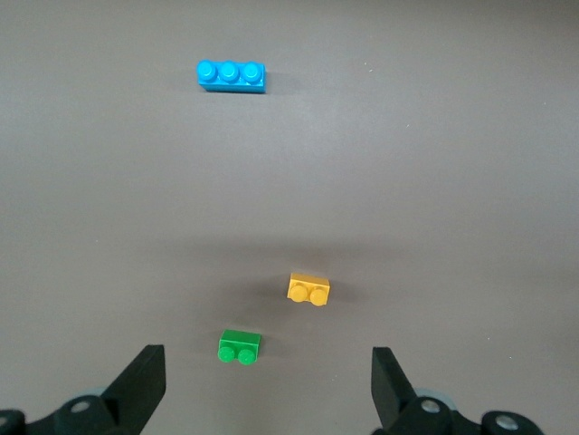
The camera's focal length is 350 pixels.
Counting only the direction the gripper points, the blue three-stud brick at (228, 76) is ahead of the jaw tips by 35 centimeters.
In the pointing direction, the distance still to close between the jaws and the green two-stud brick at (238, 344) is 38 centimeters.
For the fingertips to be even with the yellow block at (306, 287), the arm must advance 37 centimeters.
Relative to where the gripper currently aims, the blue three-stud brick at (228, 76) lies 8 centimeters left and 24 centimeters up.
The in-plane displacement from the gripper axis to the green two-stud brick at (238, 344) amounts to 8 centimeters left and 17 centimeters down.
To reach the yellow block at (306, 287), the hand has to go right.
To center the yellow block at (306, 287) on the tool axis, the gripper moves 3 centimeters right and 7 centimeters down.
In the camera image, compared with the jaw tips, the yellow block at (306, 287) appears higher.
